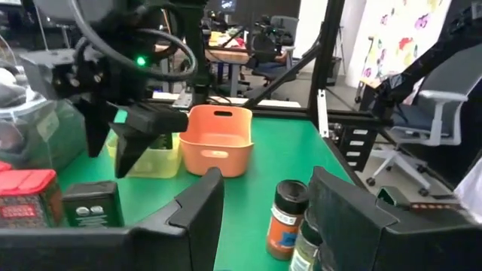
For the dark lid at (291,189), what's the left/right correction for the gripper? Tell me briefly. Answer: 50 mm right to line up with the dark lid at (291,189).
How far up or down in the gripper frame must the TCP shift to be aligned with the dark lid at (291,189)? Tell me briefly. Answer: Looks like 109 mm down.
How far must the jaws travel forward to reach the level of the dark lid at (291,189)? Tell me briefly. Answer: 169 mm in the pointing direction.
